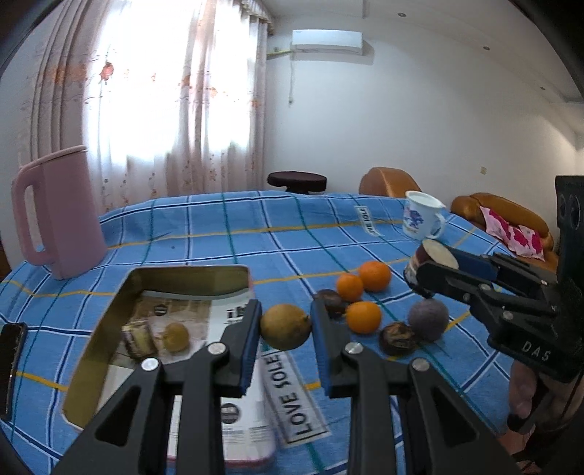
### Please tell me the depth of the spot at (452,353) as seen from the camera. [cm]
The camera is separated from the spot at (452,353) by 17.8 centimeters.

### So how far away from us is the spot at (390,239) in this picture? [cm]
From the viewpoint of this photo, the spot at (390,239) is 44.8 centimeters away.

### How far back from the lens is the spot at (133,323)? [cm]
Seen from the camera, the spot at (133,323) lies at a depth of 16.3 centimeters.

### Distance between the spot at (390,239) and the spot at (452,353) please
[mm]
The distance separating the spot at (390,239) and the spot at (452,353) is roughly 306 millimeters.

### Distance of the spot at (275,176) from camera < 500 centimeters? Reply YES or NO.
YES.

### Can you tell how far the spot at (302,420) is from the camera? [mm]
The estimated depth of the spot at (302,420) from the camera is 133 millimeters.

